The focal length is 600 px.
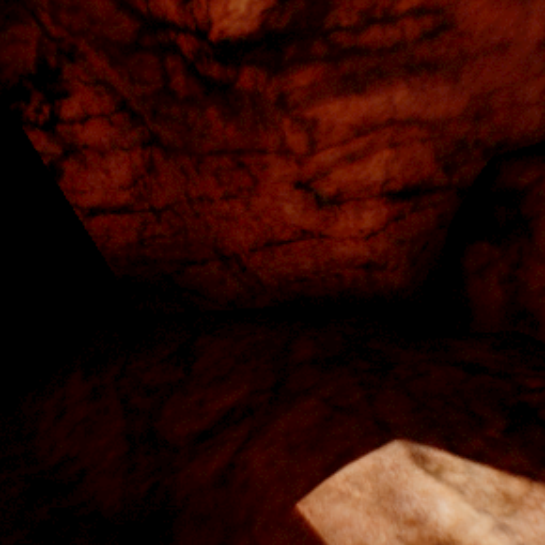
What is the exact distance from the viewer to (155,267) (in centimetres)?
713

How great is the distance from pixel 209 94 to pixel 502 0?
2.67m

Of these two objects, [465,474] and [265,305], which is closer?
[465,474]

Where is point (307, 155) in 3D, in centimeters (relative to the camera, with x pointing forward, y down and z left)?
(564, -110, -32)

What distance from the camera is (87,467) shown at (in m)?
5.56

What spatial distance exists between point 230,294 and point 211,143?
6.25 ft

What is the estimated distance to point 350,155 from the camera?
18.3ft

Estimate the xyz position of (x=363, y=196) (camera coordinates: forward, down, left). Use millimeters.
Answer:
(5818, -733, -868)

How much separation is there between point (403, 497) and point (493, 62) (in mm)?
3855

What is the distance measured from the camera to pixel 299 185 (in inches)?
236

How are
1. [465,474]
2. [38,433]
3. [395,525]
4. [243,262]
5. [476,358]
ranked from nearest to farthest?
[395,525] → [465,474] → [476,358] → [38,433] → [243,262]

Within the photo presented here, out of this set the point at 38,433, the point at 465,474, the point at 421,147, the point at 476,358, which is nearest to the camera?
the point at 465,474

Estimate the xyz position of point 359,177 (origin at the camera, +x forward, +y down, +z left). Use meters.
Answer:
(5.71, -0.90, -0.82)

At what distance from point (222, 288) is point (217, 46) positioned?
289cm

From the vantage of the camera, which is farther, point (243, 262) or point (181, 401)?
point (243, 262)

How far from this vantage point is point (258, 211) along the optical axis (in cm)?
643

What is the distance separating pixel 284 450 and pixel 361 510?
0.76 m

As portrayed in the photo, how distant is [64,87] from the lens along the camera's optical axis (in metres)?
6.15

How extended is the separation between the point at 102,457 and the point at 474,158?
4.72 m

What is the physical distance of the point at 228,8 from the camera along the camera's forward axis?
4.96 meters

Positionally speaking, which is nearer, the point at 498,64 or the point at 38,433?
the point at 498,64

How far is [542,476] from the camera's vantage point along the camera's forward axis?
168 inches

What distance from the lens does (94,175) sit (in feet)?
22.0
